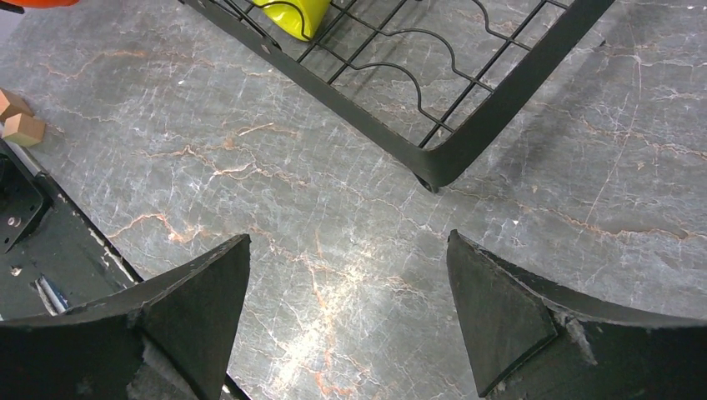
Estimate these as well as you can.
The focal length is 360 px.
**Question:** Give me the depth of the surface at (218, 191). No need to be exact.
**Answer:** 303 mm

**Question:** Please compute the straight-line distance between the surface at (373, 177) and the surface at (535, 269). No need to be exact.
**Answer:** 119 mm

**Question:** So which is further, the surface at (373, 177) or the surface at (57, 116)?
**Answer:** the surface at (57, 116)

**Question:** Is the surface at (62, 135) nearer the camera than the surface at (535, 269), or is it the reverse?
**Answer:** the surface at (535, 269)

